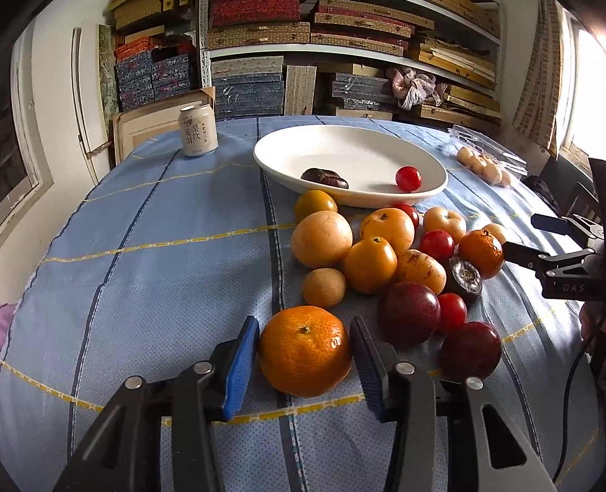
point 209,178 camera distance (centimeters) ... 31
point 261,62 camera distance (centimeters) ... 103
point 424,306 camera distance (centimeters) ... 12
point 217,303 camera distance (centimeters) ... 16
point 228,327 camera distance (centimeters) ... 15
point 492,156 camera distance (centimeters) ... 37
